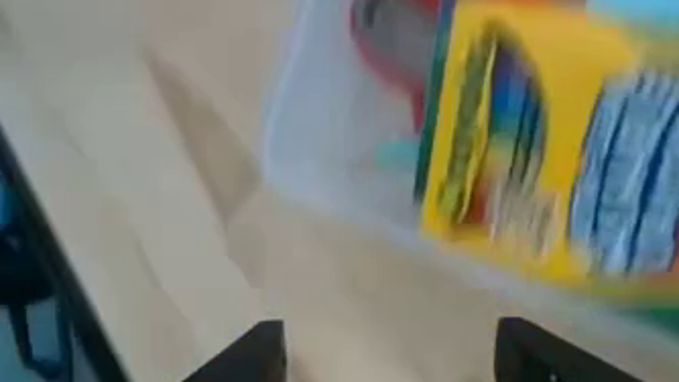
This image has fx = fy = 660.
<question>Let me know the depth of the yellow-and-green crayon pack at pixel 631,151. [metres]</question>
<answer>0.166 m.</answer>
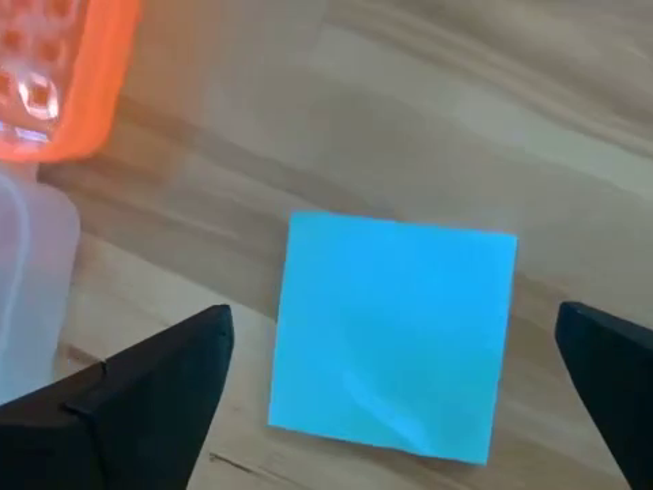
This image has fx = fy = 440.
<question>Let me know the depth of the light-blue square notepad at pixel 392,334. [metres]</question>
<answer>0.149 m.</answer>
